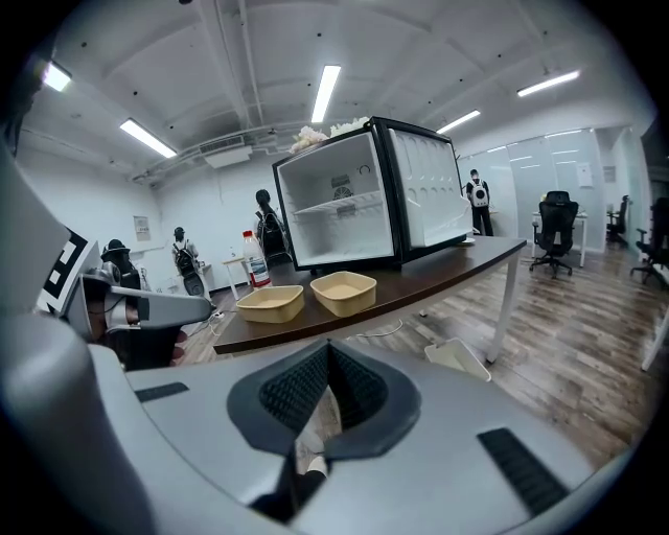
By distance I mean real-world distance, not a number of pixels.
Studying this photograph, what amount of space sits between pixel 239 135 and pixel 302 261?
3.372 m

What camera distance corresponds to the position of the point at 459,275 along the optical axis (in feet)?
1.193

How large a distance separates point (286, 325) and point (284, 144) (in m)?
3.907

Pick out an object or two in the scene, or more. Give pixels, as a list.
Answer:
- mini fridge (361,200)

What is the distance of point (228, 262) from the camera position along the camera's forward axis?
2635 millimetres

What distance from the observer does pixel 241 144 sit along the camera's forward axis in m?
2.475

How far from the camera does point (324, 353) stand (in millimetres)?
96

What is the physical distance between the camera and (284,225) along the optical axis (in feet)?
2.060

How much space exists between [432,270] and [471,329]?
110.9cm

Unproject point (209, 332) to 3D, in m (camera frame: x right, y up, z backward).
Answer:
(-1.657, -0.935, -1.717)

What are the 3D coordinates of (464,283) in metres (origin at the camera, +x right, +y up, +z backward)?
(0.379, -0.058, -0.376)

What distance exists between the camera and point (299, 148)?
1.716 ft

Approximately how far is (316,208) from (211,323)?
2.475 metres

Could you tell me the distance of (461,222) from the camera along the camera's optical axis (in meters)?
0.532

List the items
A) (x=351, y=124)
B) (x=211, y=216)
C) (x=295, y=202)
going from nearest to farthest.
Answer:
1. (x=351, y=124)
2. (x=295, y=202)
3. (x=211, y=216)

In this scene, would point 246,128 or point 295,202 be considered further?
point 246,128

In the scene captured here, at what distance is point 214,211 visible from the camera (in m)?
3.156

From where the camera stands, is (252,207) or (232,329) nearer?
(232,329)
